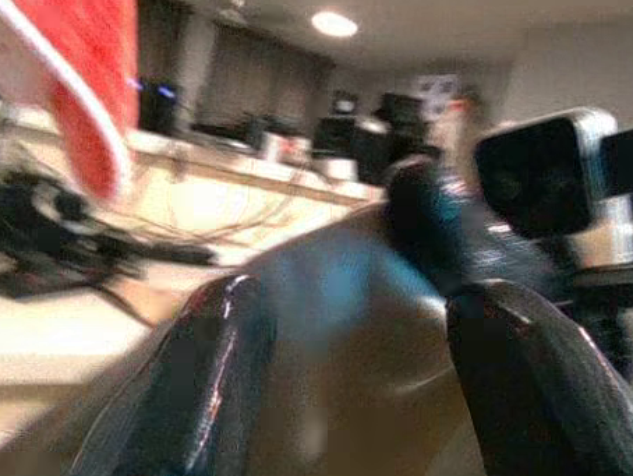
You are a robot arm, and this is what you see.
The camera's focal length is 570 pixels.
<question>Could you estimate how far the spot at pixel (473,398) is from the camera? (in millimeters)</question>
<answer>91</answer>
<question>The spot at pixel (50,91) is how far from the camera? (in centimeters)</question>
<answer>38.1</answer>
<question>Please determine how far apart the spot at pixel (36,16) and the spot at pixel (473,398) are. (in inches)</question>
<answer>14.0</answer>
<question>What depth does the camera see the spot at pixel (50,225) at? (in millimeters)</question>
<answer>827</answer>
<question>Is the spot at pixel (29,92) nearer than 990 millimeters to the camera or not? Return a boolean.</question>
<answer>True</answer>
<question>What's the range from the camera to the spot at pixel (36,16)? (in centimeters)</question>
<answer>34.0</answer>
